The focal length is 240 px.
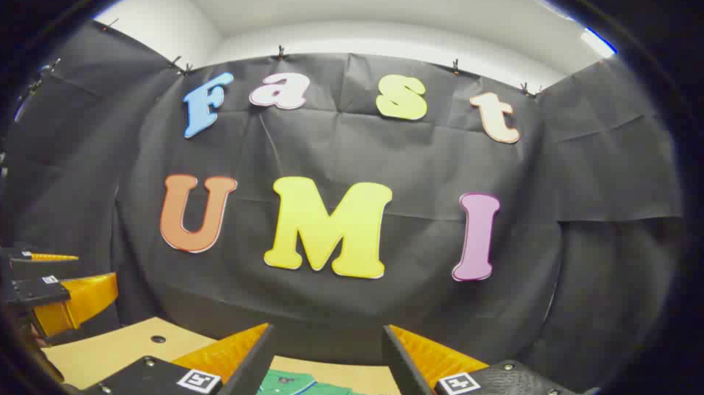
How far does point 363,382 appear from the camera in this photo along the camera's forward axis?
0.473 meters

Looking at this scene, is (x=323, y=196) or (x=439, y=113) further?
(x=439, y=113)

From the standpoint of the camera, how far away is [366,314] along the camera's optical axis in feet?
1.978

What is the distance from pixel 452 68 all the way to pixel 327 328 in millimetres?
1392

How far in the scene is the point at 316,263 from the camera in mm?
637

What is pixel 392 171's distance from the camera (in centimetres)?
74.0

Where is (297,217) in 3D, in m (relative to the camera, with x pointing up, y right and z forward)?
(-0.065, -0.161, 0.674)

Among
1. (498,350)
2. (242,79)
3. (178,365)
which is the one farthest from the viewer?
(242,79)

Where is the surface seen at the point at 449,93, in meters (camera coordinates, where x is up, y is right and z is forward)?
(0.540, 0.439, 0.886)

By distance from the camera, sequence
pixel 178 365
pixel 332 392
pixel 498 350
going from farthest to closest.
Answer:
pixel 498 350 > pixel 332 392 > pixel 178 365

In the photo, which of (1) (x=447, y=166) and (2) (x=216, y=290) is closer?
(2) (x=216, y=290)

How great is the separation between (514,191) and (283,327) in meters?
0.965

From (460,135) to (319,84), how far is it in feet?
1.963

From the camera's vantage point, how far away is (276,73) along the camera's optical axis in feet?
2.827

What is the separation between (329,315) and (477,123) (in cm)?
99.2

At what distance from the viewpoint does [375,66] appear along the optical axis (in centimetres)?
90.3

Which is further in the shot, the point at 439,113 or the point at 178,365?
the point at 439,113

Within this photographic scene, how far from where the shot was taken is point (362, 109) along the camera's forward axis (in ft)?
2.688

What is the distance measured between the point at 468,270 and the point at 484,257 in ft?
0.244

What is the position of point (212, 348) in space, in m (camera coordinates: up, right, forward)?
(-0.088, -0.072, 0.081)

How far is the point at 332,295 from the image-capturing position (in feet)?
2.012

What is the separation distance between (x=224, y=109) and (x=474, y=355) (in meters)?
1.428

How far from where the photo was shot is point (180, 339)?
470 millimetres
